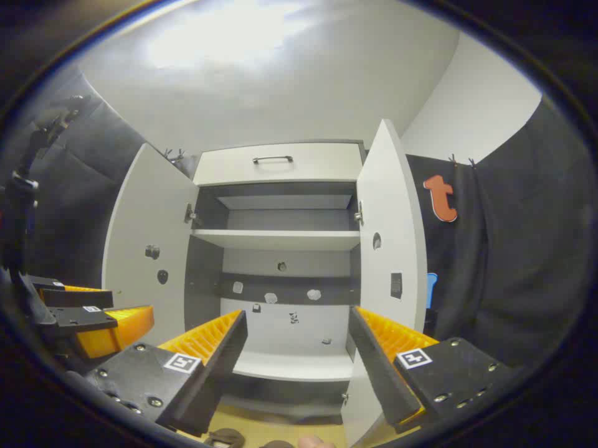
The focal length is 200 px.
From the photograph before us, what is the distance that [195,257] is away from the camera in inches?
21.37

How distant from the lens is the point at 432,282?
67.5 centimetres

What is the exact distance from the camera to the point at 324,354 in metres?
0.57

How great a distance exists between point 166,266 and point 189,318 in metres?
0.21

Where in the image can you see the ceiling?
[270,69]

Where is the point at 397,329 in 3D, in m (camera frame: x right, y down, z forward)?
(0.060, 0.072, 0.096)

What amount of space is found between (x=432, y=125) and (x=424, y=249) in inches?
102.03

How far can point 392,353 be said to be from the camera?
0.246 ft

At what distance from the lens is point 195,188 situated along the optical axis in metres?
0.54

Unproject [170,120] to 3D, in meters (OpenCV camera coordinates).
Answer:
(-1.490, -1.392, 1.686)

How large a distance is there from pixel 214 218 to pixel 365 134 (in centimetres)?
278.0

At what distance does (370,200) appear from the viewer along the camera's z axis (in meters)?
0.40

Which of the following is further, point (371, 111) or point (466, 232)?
point (371, 111)

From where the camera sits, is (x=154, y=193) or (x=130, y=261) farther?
(x=154, y=193)

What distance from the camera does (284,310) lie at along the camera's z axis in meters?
0.67

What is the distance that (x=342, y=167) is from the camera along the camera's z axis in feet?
1.77

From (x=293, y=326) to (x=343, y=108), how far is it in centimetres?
262.2

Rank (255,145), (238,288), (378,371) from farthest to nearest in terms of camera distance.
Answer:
(238,288)
(255,145)
(378,371)
